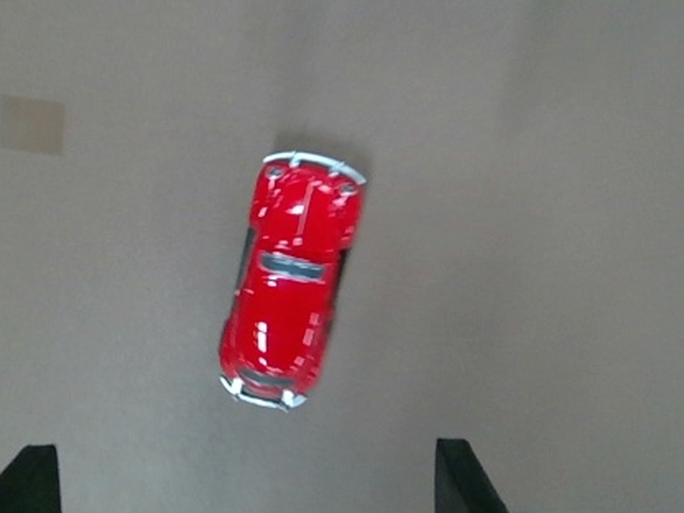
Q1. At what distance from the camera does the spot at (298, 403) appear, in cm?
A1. 30.0 centimetres

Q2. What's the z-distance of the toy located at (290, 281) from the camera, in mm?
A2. 259 millimetres

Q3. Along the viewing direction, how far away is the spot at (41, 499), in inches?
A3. 5.5 inches

